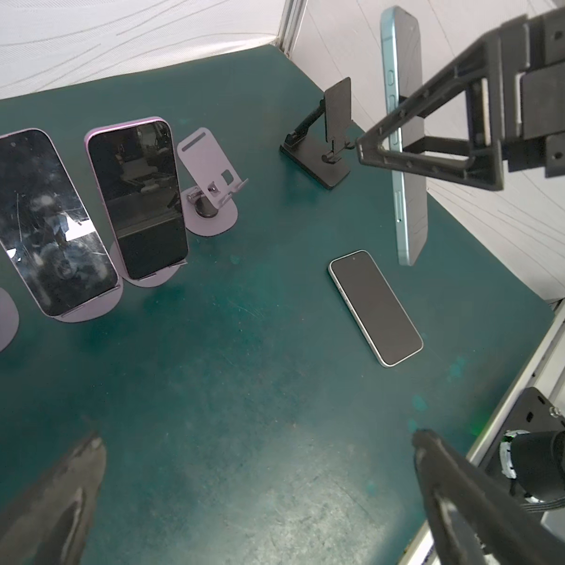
Which border of the frame, left or right, lies furthest from the blue-edged phone at (399, 28)?
left
From the camera's perspective, if the gripper moves sideways to knock the blue-edged phone at (399, 28) aside, is the gripper side farthest from the blue-edged phone at (399, 28) its left or right?
left
If I add a logo on one half, which half keeps it off the black-screened pale-edged phone at (377, 310), right or left?
left
Would a student be correct in claiming the camera is closer to the black-screened pale-edged phone at (377, 310) than to the blue-edged phone at (399, 28)?
no
If the lens is focused on the blue-edged phone at (399, 28), should I tell the photographer to turn the focus farther or nearer to sharpen the black-screened pale-edged phone at (377, 310)?
farther
